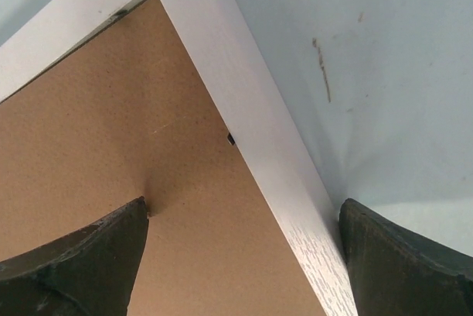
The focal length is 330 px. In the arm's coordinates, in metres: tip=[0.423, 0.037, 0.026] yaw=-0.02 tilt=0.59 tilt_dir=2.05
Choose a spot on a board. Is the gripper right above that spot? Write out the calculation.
Board: pixel (69, 152)
Going straight down, the gripper lands at: (241, 206)
Offset right in the picture ≈ -0.082 m
Offset up in the picture ≈ 0.019 m
Picture right, in the arm's axes = (cos(yaw), sin(yaw)) = (cos(-0.02), sin(-0.02)) = (1.000, -0.020)
Picture up, in the arm's axes = (-sin(yaw), cos(yaw)) = (0.020, 1.000)
Move = offset right × picture right + offset up × picture up = -0.082 × (1.000, -0.020) + 0.019 × (0.020, 1.000) = (-0.082, 0.021) m
Goal = tip + move = (0.423, 0.037) + (-0.082, 0.021) = (0.341, 0.058) m
Distance to move = √((-0.082)² + 0.021²) = 0.085 m
Lined up (within 0.02 m)? 0.085 ≥ 0.02, so no
